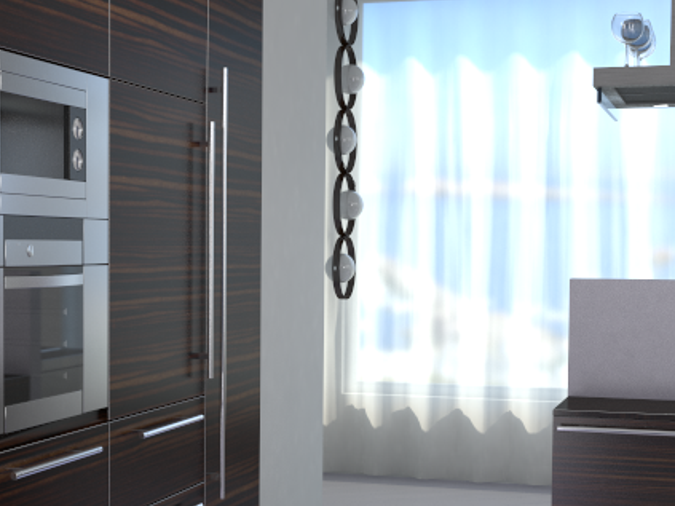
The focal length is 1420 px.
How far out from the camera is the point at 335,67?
7.49m

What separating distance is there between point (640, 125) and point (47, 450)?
530cm

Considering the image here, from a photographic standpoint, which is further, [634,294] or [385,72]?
[385,72]

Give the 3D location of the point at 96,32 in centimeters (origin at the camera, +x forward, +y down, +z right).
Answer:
(401, -62, -68)

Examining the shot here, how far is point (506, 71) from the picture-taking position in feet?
27.7

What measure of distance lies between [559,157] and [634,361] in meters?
3.19

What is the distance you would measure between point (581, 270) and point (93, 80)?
15.9 feet

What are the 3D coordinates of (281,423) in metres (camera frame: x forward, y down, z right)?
(5.92, 0.72, -0.24)

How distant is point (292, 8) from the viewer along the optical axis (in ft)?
19.7

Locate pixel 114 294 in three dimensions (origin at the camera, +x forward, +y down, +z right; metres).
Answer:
(4.13, 0.12, -0.66)

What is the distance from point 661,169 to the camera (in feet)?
26.8

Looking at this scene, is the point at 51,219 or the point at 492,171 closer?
the point at 51,219

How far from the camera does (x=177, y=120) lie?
4.61 m

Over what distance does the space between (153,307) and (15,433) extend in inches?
36.1

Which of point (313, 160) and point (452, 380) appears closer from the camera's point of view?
point (313, 160)

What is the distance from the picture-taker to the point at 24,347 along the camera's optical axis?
360cm

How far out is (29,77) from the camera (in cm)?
363

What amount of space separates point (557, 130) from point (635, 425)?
12.3 feet

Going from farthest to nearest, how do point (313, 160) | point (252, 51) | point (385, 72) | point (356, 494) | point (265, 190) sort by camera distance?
point (385, 72) > point (356, 494) > point (313, 160) > point (265, 190) > point (252, 51)

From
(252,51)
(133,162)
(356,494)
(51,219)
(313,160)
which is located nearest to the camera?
(51,219)

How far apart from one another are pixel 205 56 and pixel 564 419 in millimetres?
1763

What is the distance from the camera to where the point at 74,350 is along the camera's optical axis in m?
3.88

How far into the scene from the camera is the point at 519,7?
8.45 metres
